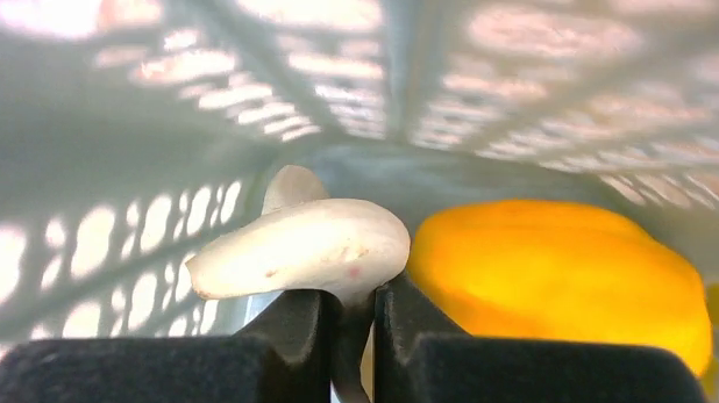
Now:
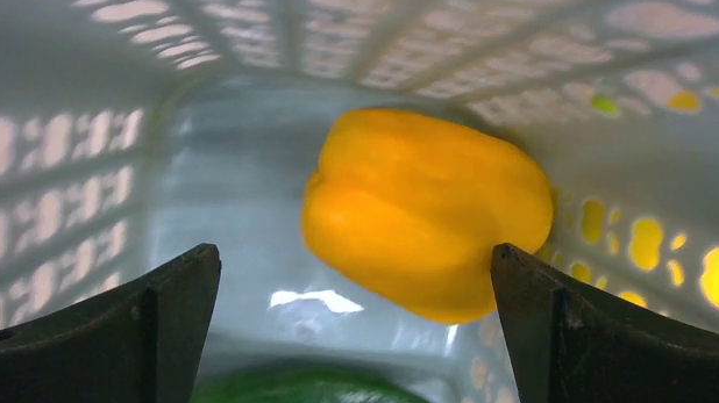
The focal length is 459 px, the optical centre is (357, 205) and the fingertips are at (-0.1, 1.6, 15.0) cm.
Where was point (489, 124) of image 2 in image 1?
[624, 203]
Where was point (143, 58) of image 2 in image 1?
[244, 135]
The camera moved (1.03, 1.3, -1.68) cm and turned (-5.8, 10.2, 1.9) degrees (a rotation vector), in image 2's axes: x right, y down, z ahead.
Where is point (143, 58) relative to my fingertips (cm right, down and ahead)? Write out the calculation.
In image 1: (244, 135)
Lens distortion: small
Without the rotation = (244, 135) rotated by (5.8, -10.2, -1.9) degrees = (145, 86)
Parallax in y = 86 - 58 = 28 px
Pixels from centre = 86 - 205 = -119 px
Depth = (focal length * move down - pixels from centre * move ahead) / parallax = (459 * 1.3 - (-119) * (-1.68)) / 28 = (596.7 - 199.92) / 28 = 396.78 / 28 = 14.2 cm
Right of the camera = (x - centre x) * depth / focal length = (143 - 357) * 14.2 / 459 = -6.6 cm
Down from the camera = (y - centre y) * depth / focal length = (58 - 205) * 14.2 / 459 = -4.5 cm
From the fingertips = (right, down, depth) - fingertips = (-6.6, -4.5, 14.2) - (-0.1, 1.6, 15.0) = (-6.5, -6.1, -0.8) cm
Between the fingers? no
